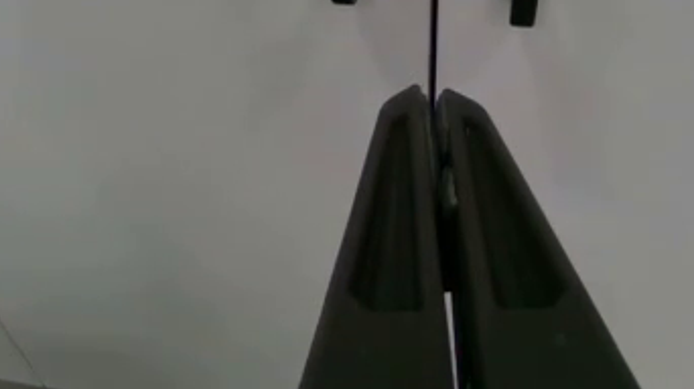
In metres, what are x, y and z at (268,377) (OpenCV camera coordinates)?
(-0.066, 0.157, 0.590)

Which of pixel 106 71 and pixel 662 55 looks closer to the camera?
pixel 662 55

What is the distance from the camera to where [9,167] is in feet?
1.506

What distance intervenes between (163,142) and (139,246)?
0.384ft

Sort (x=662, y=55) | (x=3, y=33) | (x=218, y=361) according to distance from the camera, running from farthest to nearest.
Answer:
(x=218, y=361) > (x=3, y=33) > (x=662, y=55)

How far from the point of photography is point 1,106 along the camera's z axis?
1.364 ft

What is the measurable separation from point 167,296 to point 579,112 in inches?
13.84

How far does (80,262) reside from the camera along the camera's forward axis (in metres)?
0.528

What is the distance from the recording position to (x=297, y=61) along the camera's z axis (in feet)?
1.113

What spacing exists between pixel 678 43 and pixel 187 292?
389 millimetres

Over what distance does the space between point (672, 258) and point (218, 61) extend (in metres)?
0.285

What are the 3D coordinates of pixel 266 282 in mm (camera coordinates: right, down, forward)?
(-57, 63, 489)

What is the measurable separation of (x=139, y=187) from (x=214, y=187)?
55 millimetres

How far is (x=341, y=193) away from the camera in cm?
40.6

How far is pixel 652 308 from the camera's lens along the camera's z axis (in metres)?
0.421

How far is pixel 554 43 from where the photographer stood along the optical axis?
0.985ft

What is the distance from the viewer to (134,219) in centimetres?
47.1

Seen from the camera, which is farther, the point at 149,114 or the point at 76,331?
the point at 76,331

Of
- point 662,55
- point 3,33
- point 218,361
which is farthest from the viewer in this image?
point 218,361

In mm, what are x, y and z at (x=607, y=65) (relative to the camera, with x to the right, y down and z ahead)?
(124, -61, 303)

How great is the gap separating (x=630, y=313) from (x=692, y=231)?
8.4cm

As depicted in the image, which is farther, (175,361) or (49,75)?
(175,361)

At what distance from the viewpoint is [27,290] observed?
0.578 meters
